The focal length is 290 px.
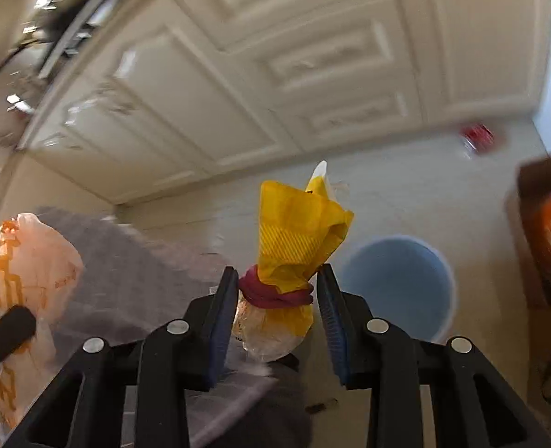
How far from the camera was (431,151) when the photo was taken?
0.79 meters

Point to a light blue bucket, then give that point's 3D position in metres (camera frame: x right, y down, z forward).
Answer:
[400,281], at (0.311, 0.148, 0.657)

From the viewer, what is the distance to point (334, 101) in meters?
0.70

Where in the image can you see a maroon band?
(275,294)

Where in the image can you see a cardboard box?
[539, 180]

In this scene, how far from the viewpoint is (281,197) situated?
0.10 m

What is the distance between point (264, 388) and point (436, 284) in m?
0.45

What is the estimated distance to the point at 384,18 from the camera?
0.44 metres

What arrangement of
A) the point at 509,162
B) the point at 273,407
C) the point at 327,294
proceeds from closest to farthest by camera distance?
the point at 327,294
the point at 273,407
the point at 509,162

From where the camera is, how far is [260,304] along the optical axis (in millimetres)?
115

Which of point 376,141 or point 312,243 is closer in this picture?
point 312,243

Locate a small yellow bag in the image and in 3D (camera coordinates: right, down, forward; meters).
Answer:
[294,240], at (0.007, 0.006, 0.104)

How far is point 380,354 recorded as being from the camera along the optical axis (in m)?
0.07

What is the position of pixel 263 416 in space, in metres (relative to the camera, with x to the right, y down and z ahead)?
(-0.015, 0.232, 0.287)

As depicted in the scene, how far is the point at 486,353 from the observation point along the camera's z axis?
516 mm

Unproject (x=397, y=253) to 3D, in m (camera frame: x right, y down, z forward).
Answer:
(0.259, 0.065, 0.570)

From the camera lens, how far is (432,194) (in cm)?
74.6

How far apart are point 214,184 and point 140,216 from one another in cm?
54.9

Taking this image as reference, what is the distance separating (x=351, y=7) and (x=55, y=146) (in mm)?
1258

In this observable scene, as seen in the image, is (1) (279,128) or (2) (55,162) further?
(2) (55,162)
